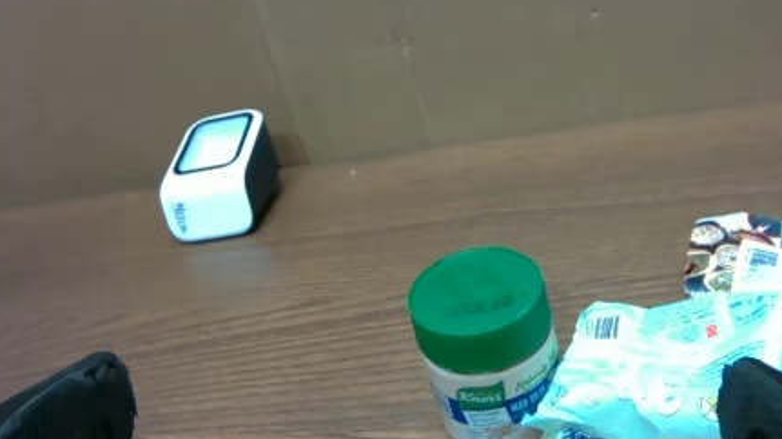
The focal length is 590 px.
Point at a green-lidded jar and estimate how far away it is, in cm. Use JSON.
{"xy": [478, 300], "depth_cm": 27.1}
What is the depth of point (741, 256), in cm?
28.9
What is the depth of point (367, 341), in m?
0.389
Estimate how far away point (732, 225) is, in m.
0.313
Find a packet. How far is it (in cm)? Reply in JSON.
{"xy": [632, 390], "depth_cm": 24.1}
